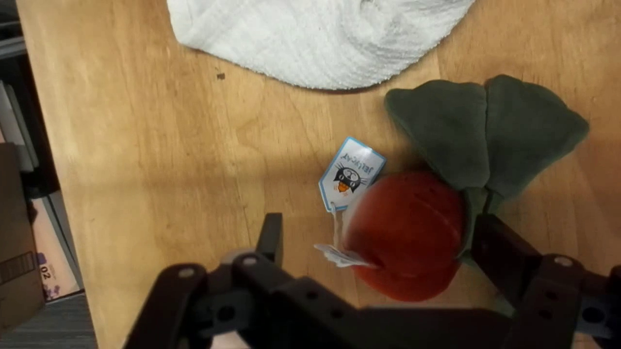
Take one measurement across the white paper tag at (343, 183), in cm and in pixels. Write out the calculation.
Real size ≈ 5.4 cm
Edge pixels: (327, 210), (368, 146)
Apparent size = √((368 − 327)² + (210 − 146)²) = 76 px
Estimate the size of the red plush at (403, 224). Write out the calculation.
Real size ≈ 7.2 cm
Edge pixels: (397, 299), (409, 172)
Apparent size = √((409 − 397)² + (299 − 172)²) = 128 px
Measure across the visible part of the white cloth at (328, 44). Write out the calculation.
Real size ≈ 16.6 cm
Edge pixels: (185, 44), (436, 44)
Apparent size = 436 − 185 = 251 px
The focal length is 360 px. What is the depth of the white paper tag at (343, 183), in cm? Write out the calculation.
Distance from the camera = focal length × real size / apparent size = 360 × 5.4 / 76 = 25.6 cm
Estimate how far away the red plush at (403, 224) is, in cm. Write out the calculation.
Distance from the camera = focal length × real size / apparent size = 360 × 7.2 / 128 = 20.2 cm
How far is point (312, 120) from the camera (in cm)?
25.3
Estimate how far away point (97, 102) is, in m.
0.273
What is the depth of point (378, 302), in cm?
26.7
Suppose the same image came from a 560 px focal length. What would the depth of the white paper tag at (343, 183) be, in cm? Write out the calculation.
Distance from the camera = focal length × real size / apparent size = 560 × 5.4 / 76 = 39.8 cm
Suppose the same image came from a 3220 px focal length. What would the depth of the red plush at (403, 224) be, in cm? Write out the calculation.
Distance from the camera = focal length × real size / apparent size = 3220 × 7.2 / 128 = 181.1 cm
